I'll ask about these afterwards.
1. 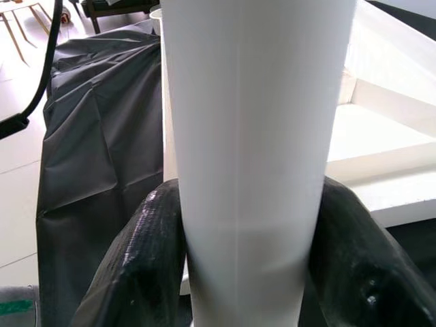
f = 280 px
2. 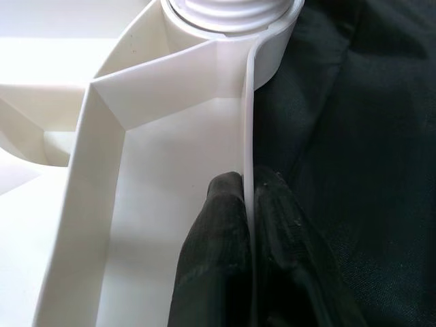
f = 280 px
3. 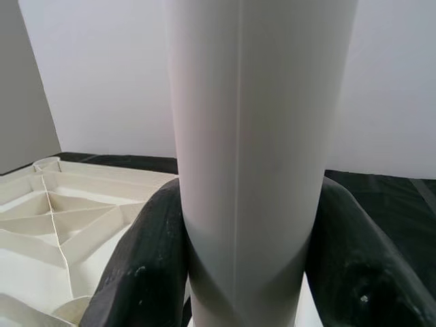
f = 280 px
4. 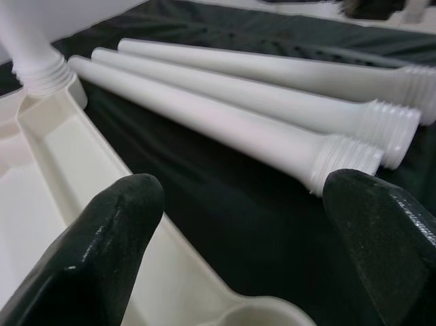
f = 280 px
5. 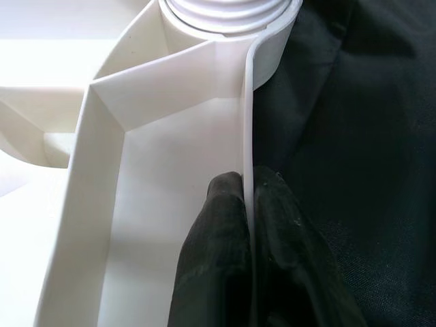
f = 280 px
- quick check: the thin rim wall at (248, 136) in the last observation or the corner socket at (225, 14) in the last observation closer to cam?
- That's the thin rim wall.
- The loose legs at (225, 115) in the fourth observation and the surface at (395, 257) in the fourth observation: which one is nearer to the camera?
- Looks like the surface at (395, 257) in the fourth observation.
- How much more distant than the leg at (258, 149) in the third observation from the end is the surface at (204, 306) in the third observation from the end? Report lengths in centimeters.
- About 2.0 cm further away.
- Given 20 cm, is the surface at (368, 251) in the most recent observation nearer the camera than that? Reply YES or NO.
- YES
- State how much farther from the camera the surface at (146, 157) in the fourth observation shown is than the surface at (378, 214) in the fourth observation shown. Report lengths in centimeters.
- 20.8 cm.
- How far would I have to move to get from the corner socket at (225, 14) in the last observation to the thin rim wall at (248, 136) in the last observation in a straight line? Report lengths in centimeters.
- Looks like 6.1 cm.
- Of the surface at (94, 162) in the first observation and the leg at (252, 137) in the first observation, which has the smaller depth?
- The leg at (252, 137) in the first observation is closest.
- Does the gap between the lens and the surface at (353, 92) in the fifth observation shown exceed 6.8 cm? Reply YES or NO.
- YES
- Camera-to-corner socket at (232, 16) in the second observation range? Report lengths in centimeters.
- Looks like 12.0 cm.
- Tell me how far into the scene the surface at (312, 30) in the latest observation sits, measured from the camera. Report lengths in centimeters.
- Depth: 16.4 cm.
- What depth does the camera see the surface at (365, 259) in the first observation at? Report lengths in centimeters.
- It's about 5.6 cm away.
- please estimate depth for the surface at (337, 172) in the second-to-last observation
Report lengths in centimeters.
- It's about 9.6 cm away.
